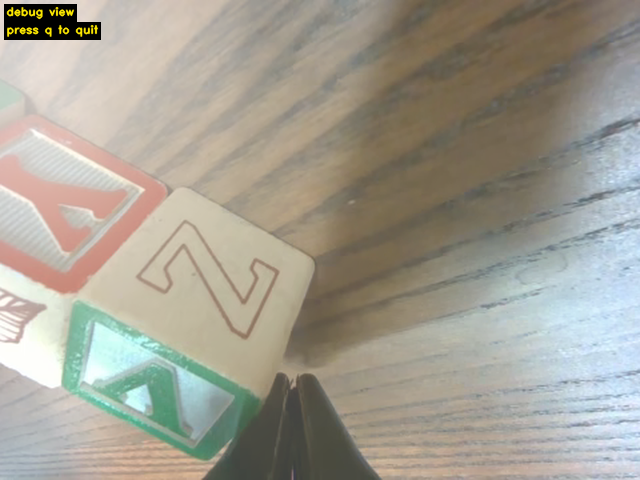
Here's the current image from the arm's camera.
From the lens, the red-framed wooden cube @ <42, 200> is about 66 mm away.
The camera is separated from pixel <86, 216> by 68 mm.
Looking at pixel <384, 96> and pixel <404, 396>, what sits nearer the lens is pixel <384, 96>.
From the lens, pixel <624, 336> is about 77 mm away.
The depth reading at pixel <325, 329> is 93 mm.
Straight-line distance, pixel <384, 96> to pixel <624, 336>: 58 mm.
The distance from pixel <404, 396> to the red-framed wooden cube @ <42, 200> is 84 mm.
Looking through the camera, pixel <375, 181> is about 70 mm away.
